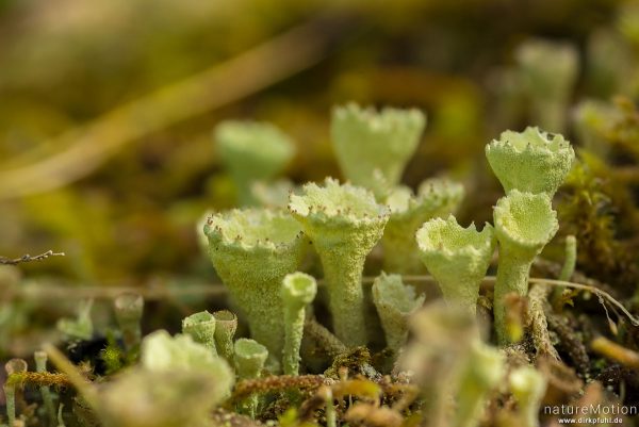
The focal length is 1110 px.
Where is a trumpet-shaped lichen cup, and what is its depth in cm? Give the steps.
Location: (342, 246)
Edge pixels: (329, 178), (355, 344)
Apparent span = √((355 - 329)² + (344 - 178)²) = 168 px
True span ≈ 1.3 cm
Distance from the camera = focal length × true span / apparent span = 1110 × 1.3 / 168 = 8.6 cm
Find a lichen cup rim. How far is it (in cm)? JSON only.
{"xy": [525, 219], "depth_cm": 8.2}
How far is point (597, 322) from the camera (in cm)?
9.4
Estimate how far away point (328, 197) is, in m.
0.086
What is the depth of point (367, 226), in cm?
8.3
